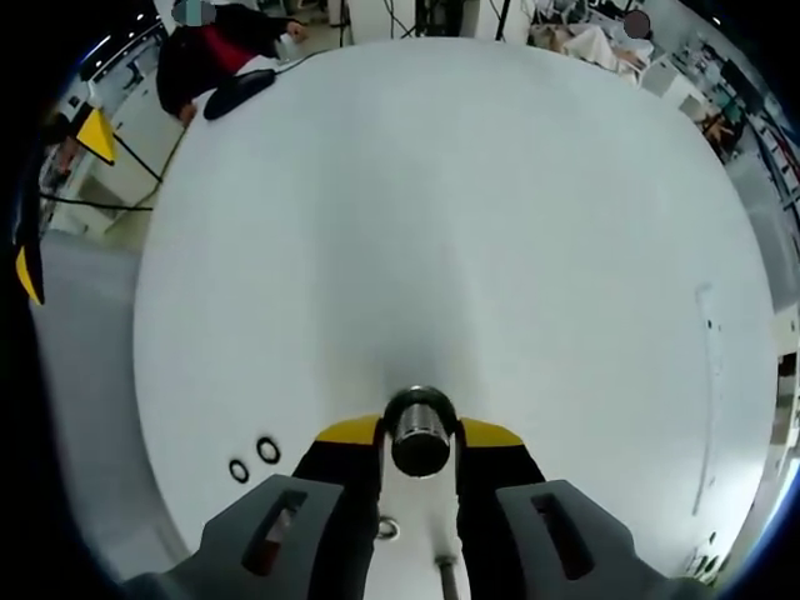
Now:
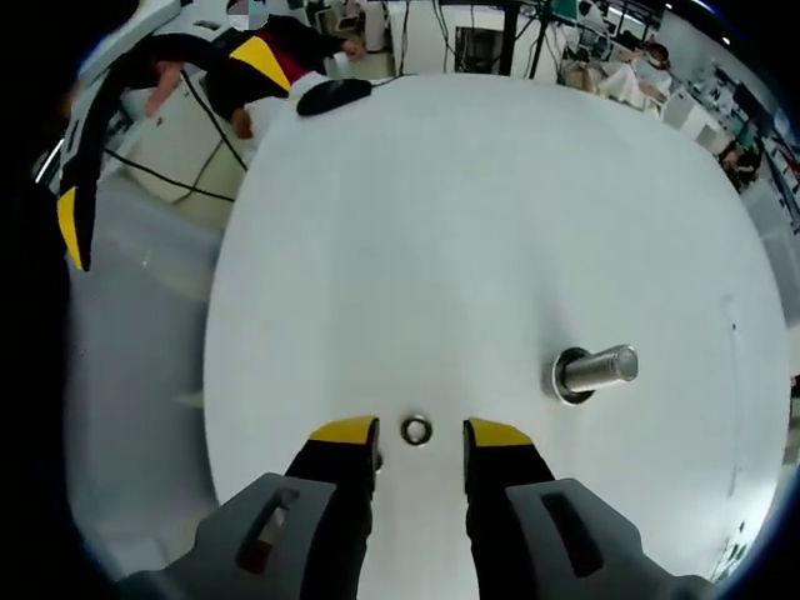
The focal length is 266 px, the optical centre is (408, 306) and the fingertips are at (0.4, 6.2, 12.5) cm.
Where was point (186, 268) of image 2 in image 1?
[113, 294]
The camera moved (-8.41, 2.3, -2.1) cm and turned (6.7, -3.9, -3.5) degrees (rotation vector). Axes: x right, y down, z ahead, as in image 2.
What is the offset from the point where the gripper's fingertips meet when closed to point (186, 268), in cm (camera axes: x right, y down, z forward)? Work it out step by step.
In image 1: (113, 294)
Lens distortion: too large to triangulate
Estimated depth ≈ 18.2 cm
Right of the camera ≈ -20.7 cm
Down from the camera ≈ -3.5 cm
From the fingertips = (right, down, depth) - fingertips = (-20.7, -3.5, 18.2) - (0.4, 6.2, 12.5) = (-21.1, -9.7, 5.7) cm
Would closing now pinch that exact spot? no
